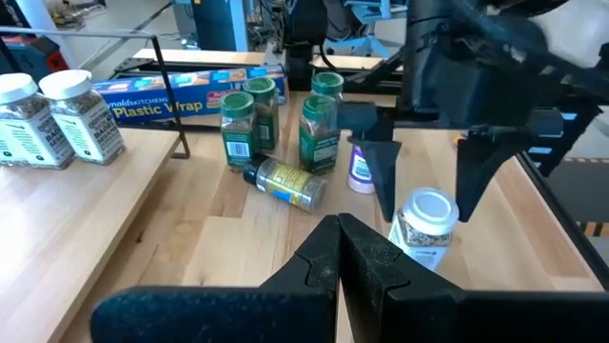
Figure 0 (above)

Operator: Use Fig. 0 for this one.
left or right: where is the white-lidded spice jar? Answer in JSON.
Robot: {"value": "right"}
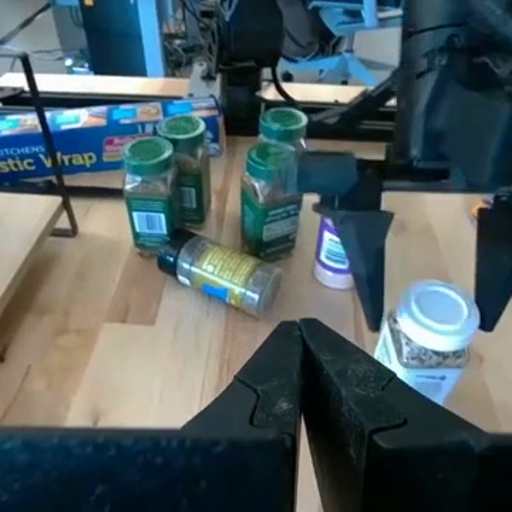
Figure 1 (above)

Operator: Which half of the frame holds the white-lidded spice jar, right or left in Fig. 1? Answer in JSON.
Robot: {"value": "right"}
